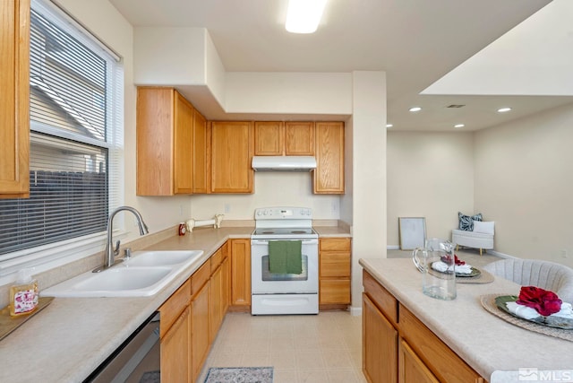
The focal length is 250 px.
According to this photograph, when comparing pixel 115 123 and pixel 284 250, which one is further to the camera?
pixel 284 250

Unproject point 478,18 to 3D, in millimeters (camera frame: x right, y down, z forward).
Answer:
(1439, -1295, 1909)

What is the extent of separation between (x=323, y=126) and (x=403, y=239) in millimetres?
3714

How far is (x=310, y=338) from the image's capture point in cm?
241

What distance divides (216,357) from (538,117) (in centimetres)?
597

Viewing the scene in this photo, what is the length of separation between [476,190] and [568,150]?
1.85 metres

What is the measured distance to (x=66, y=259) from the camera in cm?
142

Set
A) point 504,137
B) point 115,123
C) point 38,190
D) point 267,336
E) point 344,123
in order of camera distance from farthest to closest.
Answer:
point 504,137
point 344,123
point 267,336
point 115,123
point 38,190

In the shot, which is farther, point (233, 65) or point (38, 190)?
point (233, 65)

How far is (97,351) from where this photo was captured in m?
0.77

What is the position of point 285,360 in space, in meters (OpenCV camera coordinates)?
(-0.01, 1.39, 2.11)

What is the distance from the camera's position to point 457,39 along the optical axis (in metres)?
2.16

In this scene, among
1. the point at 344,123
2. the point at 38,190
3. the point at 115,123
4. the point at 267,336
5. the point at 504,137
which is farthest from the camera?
the point at 504,137

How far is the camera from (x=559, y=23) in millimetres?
3457

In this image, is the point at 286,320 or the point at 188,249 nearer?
the point at 188,249

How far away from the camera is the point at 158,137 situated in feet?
6.93

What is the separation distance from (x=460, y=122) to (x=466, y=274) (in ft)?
15.1

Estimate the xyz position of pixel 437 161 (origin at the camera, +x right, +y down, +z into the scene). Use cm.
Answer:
(340, -69, 573)

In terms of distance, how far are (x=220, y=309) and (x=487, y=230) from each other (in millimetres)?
5468

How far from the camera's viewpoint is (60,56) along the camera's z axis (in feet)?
4.71

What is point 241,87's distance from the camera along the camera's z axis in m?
2.84

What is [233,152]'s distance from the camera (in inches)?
125

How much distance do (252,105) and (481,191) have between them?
5422 millimetres
